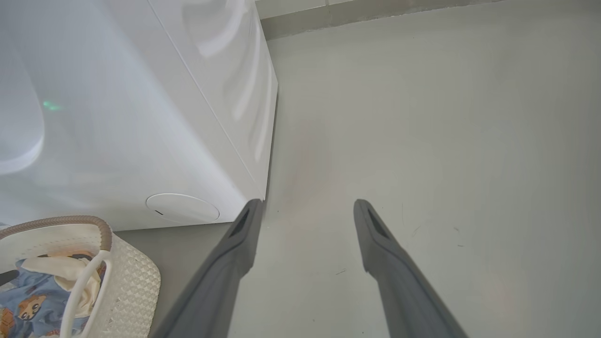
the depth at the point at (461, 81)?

around 49.6 centimeters

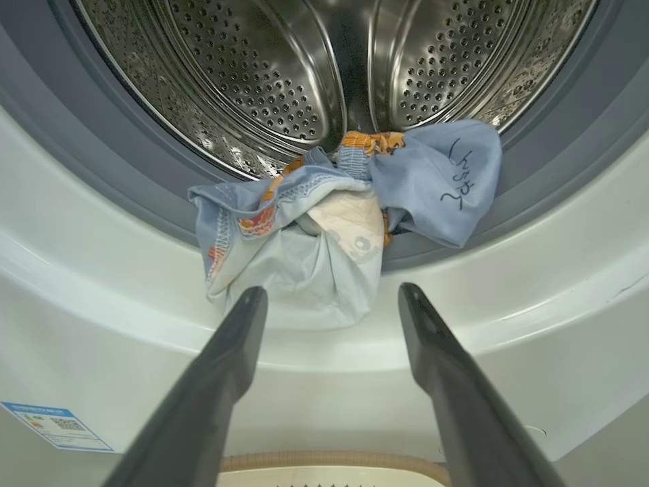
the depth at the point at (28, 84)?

around 16.0 centimeters

